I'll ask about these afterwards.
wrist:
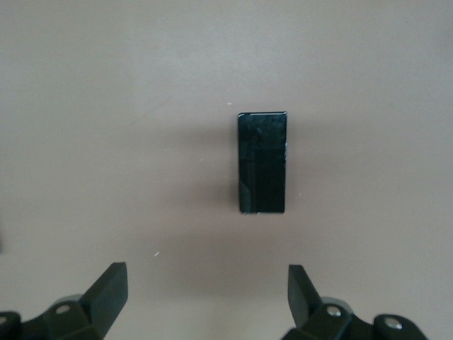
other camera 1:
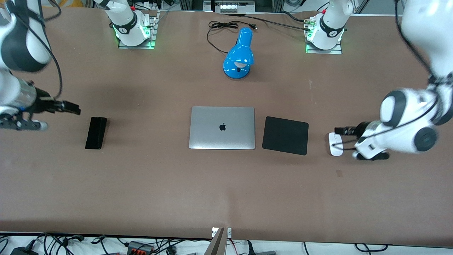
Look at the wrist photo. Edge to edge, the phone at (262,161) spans 2.7 in.
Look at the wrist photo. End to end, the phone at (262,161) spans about 6.0 in.
